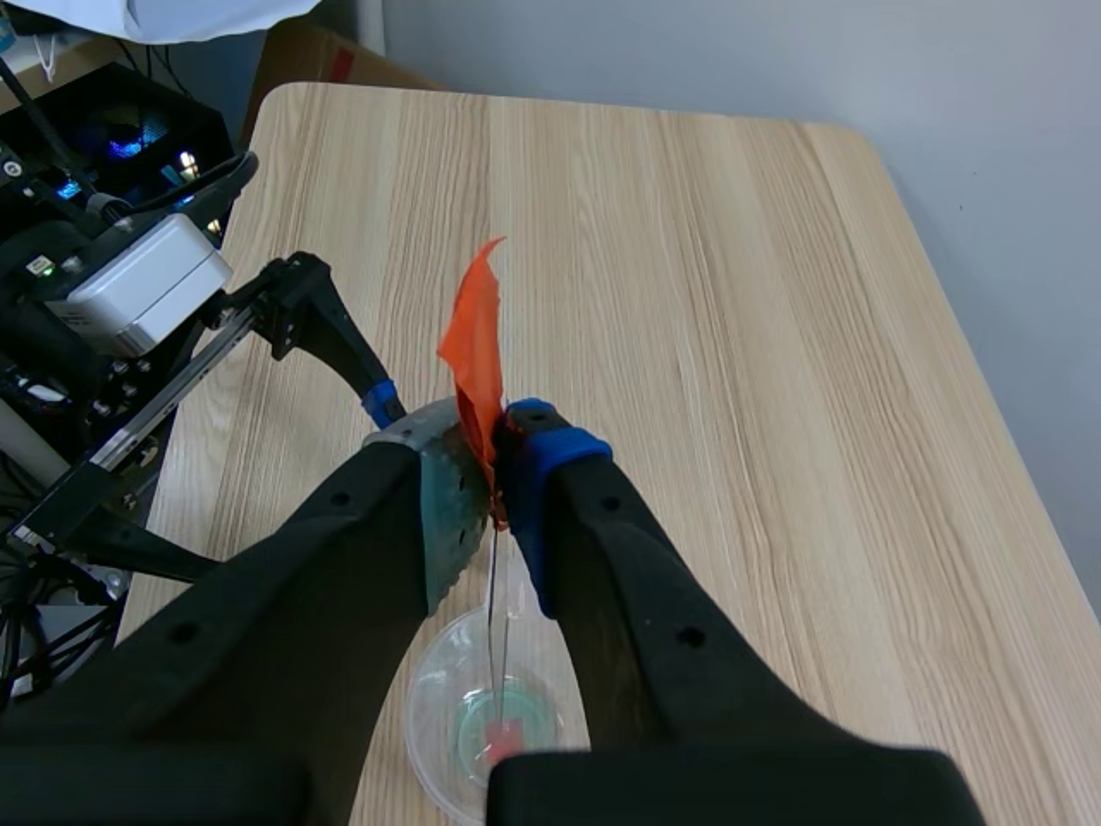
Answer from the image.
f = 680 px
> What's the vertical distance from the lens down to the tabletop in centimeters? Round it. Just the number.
40
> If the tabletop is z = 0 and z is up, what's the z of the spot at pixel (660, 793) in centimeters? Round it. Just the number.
35
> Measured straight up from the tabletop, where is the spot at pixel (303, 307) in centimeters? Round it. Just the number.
16
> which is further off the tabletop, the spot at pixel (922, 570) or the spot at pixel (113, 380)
spot at pixel (113, 380)
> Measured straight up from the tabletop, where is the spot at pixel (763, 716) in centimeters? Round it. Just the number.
34
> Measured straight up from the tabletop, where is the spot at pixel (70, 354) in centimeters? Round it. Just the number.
18
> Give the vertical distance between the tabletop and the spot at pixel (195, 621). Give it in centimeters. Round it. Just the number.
33
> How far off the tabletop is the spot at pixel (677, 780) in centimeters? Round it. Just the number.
35
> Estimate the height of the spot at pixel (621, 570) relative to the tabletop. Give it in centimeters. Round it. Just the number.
33
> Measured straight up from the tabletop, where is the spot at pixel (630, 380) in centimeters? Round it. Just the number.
0
